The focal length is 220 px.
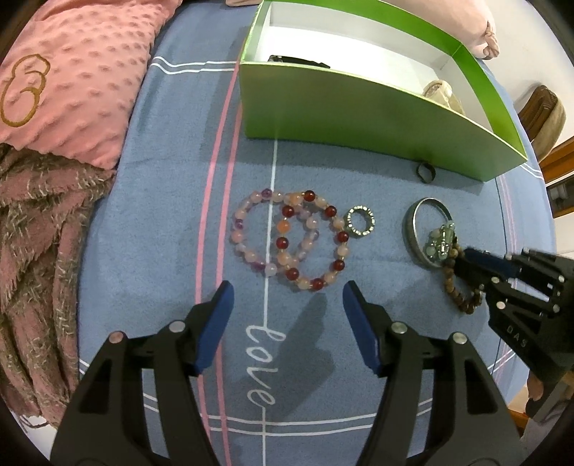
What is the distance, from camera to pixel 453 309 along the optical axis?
15.0 centimetres

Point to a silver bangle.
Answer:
[412,229]

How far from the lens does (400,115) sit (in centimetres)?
11.6

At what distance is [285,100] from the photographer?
0.116m

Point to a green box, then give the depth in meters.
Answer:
[359,104], 0.113 meters

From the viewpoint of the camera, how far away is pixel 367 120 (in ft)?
0.419

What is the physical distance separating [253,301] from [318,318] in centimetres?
4.5

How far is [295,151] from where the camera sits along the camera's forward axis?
160 millimetres

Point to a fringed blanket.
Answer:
(39,233)

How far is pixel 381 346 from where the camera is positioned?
0.217 feet

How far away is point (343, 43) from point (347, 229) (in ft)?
0.784

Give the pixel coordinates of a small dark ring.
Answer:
(424, 174)

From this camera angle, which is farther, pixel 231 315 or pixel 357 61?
pixel 357 61

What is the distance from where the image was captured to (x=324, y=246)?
0.149 meters

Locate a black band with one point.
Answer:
[297,61]

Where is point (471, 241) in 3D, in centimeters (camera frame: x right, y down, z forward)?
(18.7, 1.4, 16.6)

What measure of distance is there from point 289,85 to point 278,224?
0.084 meters

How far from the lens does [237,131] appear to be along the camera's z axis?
0.521 feet

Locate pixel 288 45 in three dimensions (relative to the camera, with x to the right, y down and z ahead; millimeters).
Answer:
(2, -205, 185)

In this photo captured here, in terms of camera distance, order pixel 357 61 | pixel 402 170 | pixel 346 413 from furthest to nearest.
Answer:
pixel 357 61
pixel 402 170
pixel 346 413

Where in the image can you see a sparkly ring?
[361,222]

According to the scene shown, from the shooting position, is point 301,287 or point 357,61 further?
point 357,61

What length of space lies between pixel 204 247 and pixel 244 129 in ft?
0.311
